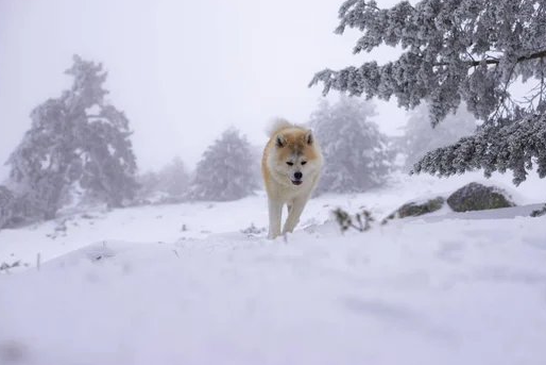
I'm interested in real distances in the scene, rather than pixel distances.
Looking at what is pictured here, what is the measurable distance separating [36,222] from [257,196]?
41.9 ft

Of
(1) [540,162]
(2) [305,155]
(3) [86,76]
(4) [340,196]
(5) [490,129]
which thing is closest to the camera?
(1) [540,162]

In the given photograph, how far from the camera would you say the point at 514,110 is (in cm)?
555

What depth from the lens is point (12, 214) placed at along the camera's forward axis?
2013 cm

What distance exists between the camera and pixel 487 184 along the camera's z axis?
869 cm

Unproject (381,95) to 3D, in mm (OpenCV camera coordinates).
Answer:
(1746, -1394, 5403)

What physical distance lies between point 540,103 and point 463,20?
238cm

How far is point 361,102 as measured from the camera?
22.0 meters

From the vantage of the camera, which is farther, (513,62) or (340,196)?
(340,196)

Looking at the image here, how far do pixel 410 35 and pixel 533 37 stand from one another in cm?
151

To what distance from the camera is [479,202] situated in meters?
8.42

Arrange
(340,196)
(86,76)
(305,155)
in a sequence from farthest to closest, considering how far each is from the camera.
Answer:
(86,76) → (340,196) → (305,155)

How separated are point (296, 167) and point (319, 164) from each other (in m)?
0.68

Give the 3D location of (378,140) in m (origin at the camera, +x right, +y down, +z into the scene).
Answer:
(6.81, -2.67, 21.79)

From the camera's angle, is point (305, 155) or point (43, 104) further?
point (43, 104)

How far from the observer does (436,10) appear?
4.61 meters

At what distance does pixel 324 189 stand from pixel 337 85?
15559 mm

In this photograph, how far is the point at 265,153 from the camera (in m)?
6.57

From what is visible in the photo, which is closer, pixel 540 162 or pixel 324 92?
pixel 540 162

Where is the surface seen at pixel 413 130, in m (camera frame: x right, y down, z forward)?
(10.95, -4.05, 26.18)

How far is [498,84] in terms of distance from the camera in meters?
5.42

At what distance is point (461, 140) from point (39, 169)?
23.8 meters

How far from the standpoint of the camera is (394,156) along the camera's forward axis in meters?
22.7
